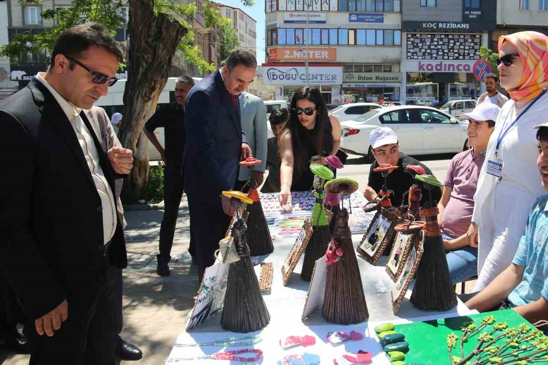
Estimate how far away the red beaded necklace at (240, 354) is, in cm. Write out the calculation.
Opposite edges: (211, 355), (263, 355)
Physical span ≈ 17.3 cm
Span in pixels = 263 − 211 = 52 px
Focal length ≈ 450 px
Depth = focal length × physical span / span in pixels = 450 × 17.3 / 52 = 149.7 cm
